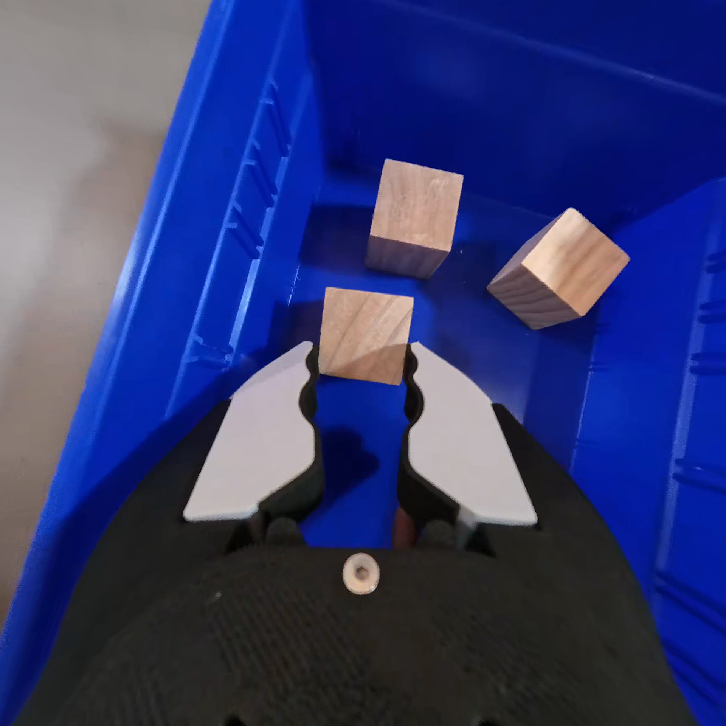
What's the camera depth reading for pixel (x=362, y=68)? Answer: The depth is 132 millimeters.
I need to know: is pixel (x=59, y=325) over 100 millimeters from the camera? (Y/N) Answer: Y
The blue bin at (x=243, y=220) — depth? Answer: Somewhere near 108 millimeters.
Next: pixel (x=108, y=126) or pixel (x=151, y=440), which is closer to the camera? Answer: Looks like pixel (x=151, y=440).
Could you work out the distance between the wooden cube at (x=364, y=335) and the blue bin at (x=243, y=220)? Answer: It's about 62 millimeters.
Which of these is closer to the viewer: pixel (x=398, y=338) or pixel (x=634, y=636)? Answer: That's pixel (x=634, y=636).
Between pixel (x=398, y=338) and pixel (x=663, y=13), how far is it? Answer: Roughly 133 millimeters in a straight line.
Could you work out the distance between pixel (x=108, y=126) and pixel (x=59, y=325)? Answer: My estimate is 120 millimeters.
